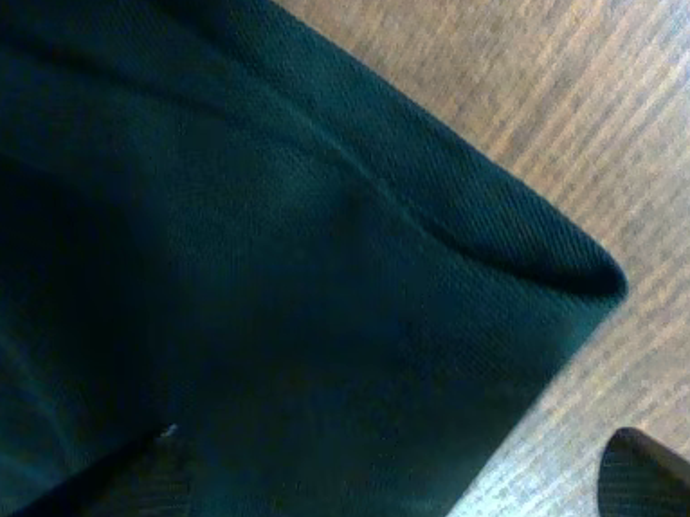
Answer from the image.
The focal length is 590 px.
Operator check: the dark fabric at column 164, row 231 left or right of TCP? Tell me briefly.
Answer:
Going by the photo, left.
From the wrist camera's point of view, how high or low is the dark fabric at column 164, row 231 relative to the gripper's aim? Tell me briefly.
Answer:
A correction of 2.7 centimetres up.
